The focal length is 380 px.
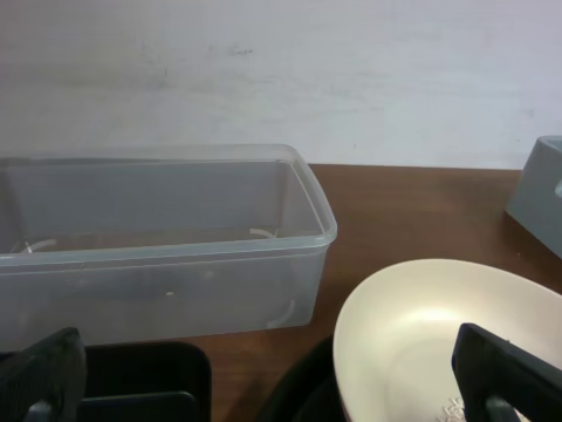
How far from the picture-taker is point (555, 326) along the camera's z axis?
27.9 cm

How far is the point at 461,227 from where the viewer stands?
0.473 meters

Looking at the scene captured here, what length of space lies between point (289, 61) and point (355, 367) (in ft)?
1.379

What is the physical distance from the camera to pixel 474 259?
1.359 ft

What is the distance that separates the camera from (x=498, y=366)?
0.078m

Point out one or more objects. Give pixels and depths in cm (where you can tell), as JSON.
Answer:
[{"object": "clear tub", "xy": [120, 245]}, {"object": "cream bowl", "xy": [447, 340]}, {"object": "flat black tray", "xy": [142, 381], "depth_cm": 25.6}]

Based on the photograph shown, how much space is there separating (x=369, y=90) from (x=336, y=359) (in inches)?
17.05

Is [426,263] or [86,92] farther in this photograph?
[86,92]

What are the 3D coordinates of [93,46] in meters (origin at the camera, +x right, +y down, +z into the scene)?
(-0.254, -0.223, 0.507)

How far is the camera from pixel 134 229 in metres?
0.429

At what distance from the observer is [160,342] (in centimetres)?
24.6

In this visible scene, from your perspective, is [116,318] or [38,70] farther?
[38,70]

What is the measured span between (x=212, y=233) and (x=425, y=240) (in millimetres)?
246

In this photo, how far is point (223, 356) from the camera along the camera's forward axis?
0.958ft

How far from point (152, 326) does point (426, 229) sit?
1.096 feet

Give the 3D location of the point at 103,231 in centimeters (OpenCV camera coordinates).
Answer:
(-20.0, 2.3, 42.4)

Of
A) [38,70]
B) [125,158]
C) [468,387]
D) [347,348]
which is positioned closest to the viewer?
[468,387]

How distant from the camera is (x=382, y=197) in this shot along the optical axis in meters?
0.531
